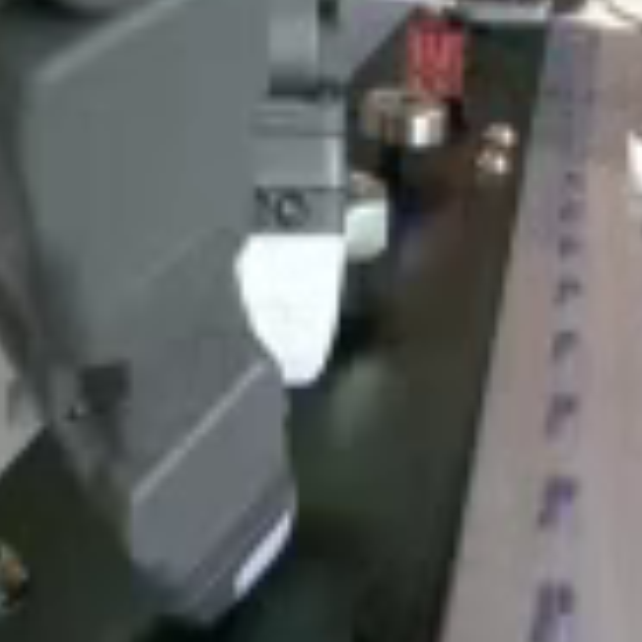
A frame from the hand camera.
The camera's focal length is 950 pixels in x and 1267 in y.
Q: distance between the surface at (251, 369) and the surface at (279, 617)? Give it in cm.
4.0 cm.
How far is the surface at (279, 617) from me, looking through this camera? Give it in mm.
129 mm.
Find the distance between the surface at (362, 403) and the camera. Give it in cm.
17.0 cm.
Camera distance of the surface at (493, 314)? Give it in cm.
19.7 cm.
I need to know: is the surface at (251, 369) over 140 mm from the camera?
No.
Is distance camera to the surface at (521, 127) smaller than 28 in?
Yes.
